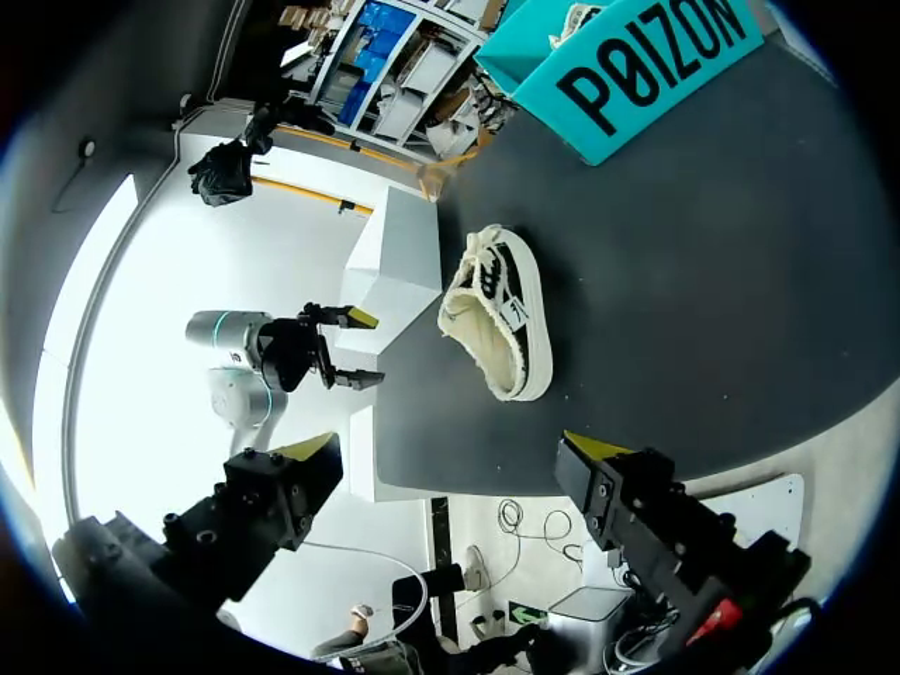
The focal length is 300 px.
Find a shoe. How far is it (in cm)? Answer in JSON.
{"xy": [498, 322], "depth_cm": 31.7}
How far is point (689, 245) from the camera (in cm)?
20.6
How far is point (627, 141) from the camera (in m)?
0.267
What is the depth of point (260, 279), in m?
1.510
